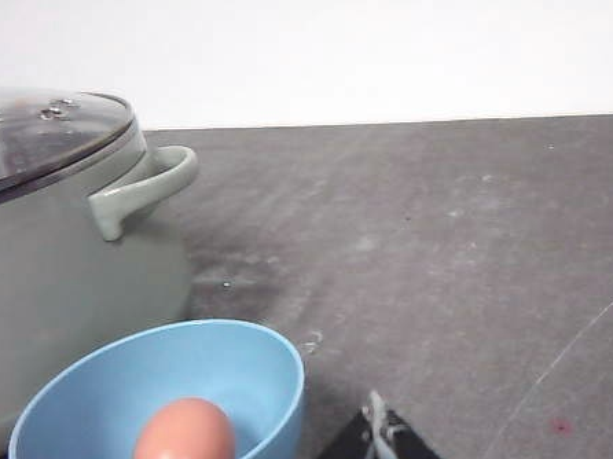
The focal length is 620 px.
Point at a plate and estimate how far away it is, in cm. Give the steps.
Location: (80, 452)
Edges: (13, 430), (301, 430)
Apparent span = 301 - 13 = 288 px
Physical span ≈ 11.7 cm
Depth = focal length * physical span / apparent span = 620 * 11.7 / 288 = 25.2 cm
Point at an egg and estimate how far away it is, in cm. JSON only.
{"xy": [182, 447], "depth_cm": 26.5}
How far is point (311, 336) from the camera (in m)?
0.393
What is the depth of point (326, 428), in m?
0.319
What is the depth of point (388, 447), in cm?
10.9
